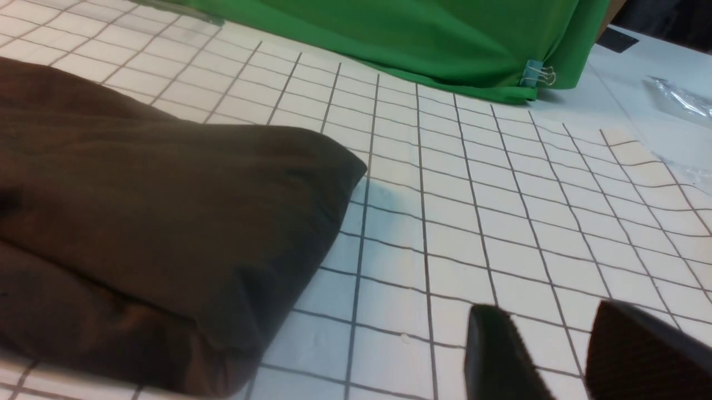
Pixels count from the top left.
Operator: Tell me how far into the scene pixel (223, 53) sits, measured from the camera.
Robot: The camera is 56.7 centimeters from pixel (223, 53).
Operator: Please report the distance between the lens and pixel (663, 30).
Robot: Roughly 149.3 centimeters from the viewpoint.
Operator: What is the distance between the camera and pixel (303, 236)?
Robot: Depth: 29.1 centimeters.
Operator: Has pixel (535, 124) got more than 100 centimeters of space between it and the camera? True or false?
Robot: False.
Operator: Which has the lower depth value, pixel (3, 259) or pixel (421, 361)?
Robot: Pixel (3, 259) is the nearer one.
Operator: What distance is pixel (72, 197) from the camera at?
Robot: 24.9 centimeters from the camera.
